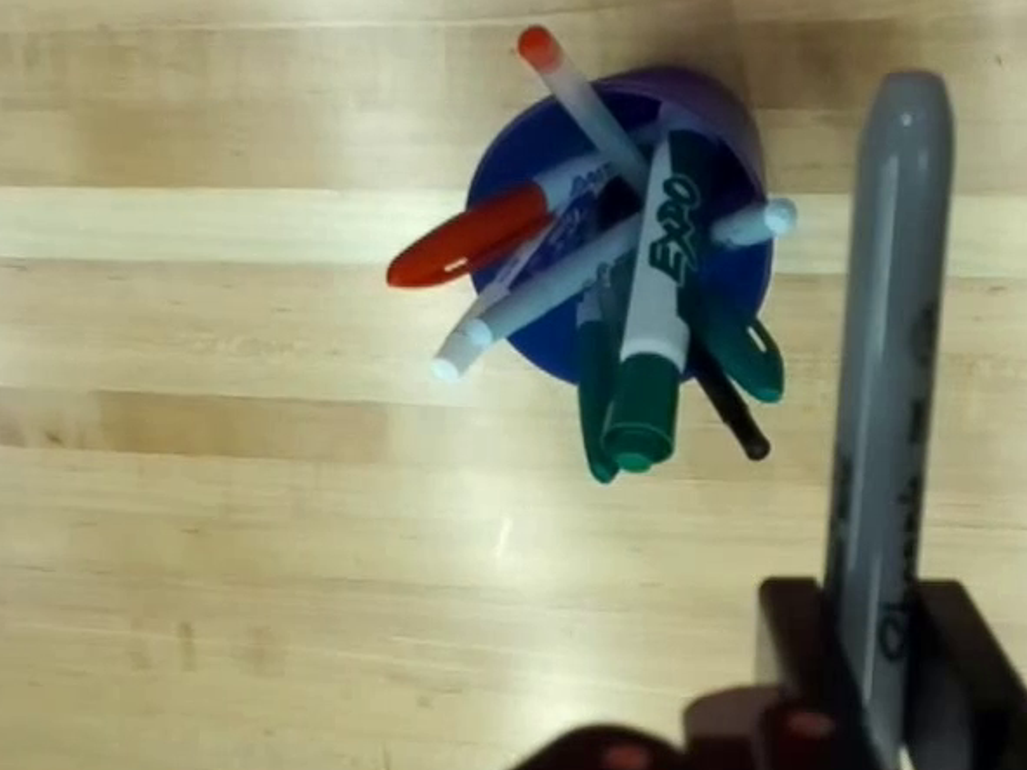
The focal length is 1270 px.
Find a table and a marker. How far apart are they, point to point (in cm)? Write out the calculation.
Table: pixel (47, 567), depth ≈ 53.2 cm
Marker: pixel (894, 358), depth ≈ 15.3 cm
Offset in the image plane ≈ 28.0 cm
Depth offset = 53.2 - 15.3 = 37.9 cm
Straight-line distance = sqrt(offset in the image plane^2 + depth offset^2) = sqrt(28.0^2 + 37.9^2) = 47.1 cm
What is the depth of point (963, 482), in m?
0.449
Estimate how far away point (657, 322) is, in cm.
31.8
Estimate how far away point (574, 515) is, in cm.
48.0
